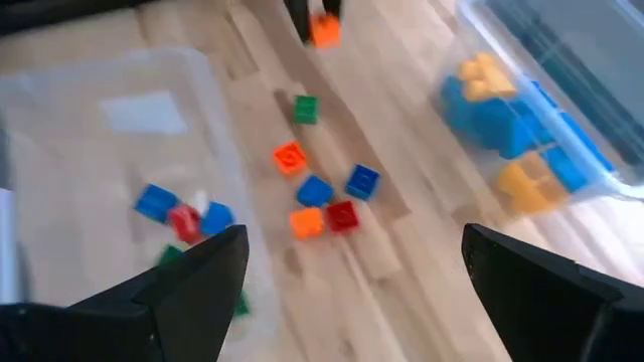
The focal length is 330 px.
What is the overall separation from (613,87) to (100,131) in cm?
63.7

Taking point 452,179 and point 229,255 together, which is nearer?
point 229,255

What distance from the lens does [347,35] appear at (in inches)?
19.65

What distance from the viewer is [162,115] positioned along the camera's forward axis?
41.6 cm

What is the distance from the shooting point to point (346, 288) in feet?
1.17

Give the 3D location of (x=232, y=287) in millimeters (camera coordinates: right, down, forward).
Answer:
(-27, 30, 93)

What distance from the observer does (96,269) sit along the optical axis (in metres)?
0.34

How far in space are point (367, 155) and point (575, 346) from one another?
36.4cm

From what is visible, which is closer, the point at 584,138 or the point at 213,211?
the point at 213,211

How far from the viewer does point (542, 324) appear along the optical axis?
7.2 cm

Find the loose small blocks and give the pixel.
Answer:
(317, 196)

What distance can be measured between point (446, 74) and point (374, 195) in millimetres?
186

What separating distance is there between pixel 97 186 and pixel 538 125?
49.6 cm

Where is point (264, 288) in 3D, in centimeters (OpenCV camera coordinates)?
(-6.8, 11.3, 34.8)

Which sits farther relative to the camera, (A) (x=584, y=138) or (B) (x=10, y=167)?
(A) (x=584, y=138)

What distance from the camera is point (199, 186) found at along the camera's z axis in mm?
386

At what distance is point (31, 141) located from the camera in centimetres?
39.2

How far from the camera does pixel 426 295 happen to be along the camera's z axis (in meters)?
0.36
